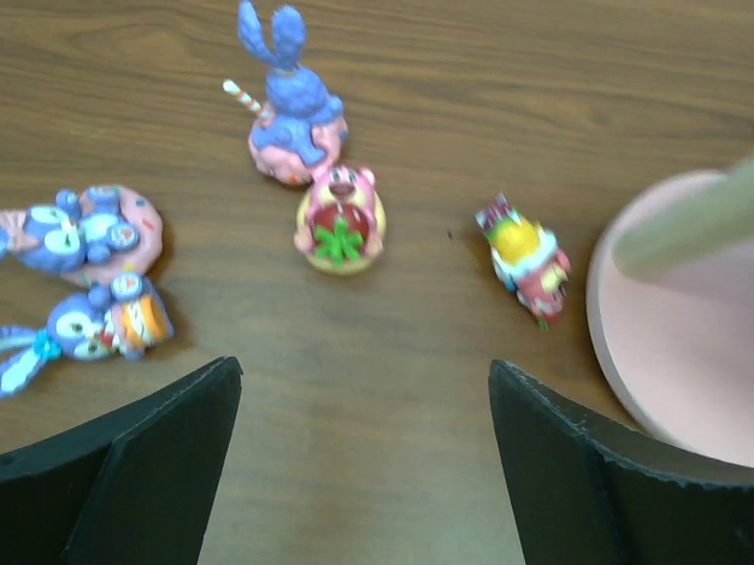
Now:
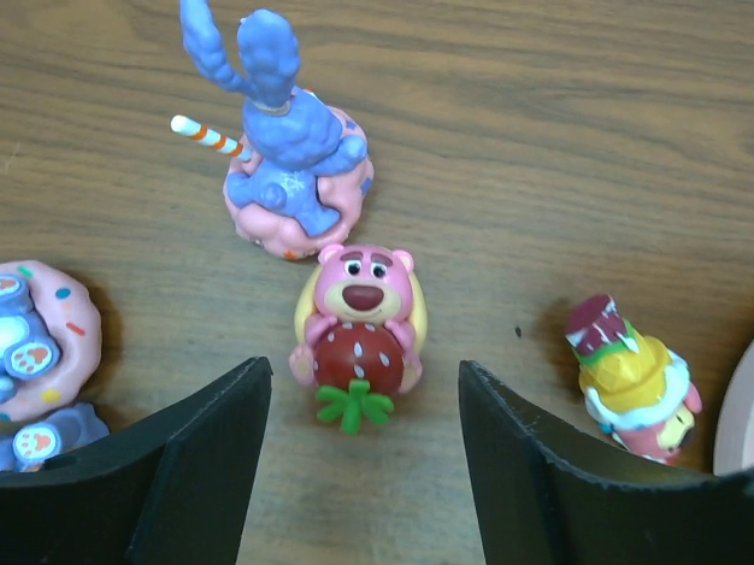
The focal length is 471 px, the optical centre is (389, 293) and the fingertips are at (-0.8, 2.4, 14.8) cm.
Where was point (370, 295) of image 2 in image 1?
[347, 188]
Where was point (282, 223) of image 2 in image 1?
[289, 156]
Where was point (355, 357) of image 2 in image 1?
[338, 213]
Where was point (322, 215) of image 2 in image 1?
[314, 151]
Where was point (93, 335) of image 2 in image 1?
[158, 232]
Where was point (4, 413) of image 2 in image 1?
[97, 279]
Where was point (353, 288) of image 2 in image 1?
[336, 186]
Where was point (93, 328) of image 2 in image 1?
[158, 227]
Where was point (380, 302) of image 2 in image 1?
[352, 191]
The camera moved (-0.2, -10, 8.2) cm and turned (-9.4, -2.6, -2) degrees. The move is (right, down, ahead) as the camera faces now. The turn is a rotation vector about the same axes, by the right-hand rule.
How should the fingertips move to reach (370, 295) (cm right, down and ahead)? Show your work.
In image 1: (347, 188)
Lens distortion: small
Without the rotation = (347, 188) rotated by (9.4, 2.6, 2) degrees = (372, 102)
Shift in y = 102 - 295 = -193 px
Pixels from centre = 102 - 293 = -191 px
Depth = (focal length · move down - pixels from centre · move ahead) / shift = (471 · (-10) - (-191) · 8.2) / (-193) = (-4710 - (-1566.2)) / (-193) = -3143.8 / (-193) = 16.3 cm
Right of the camera = (x - centre x) · depth / focal length = (370 - 389) · 16.3 / 471 = -0.7 cm
Down from the camera = (y - centre y) · depth / focal length = (295 - 293) · 16.3 / 471 = 0.1 cm
Offset = (right, down, depth) - fingertips = (-0.7, 0.1, 16.3) - (-0.8, 2.4, 14.8) = (0.1, -2.3, 1.5) cm
Between the fingers? no
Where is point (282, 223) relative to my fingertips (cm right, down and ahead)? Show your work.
In image 1: (289, 156)
Lens distortion: small
Without the rotation = (289, 156) rotated by (9.4, 2.6, 2) degrees = (312, 65)
Shift in y = 65 - 223 = -158 px
Pixels from centre = 65 - 293 = -228 px
Depth = (focal length · move down - pixels from centre · move ahead) / shift = (471 · (-10) - (-228) · 8.2) / (-158) = (-4710 - (-1869.6)) / (-158) = -2840.4 / (-158) = 18.0 cm
Right of the camera = (x - centre x) · depth / focal length = (282 - 389) · 18.0 / 471 = -4.1 cm
Down from the camera = (y - centre y) · depth / focal length = (223 - 293) · 18.0 / 471 = -2.7 cm
Offset = (right, down, depth) - fingertips = (-4.1, -2.7, 18.0) - (-0.8, 2.4, 14.8) = (-3.3, -5.1, 3.2) cm
Between the fingers? no
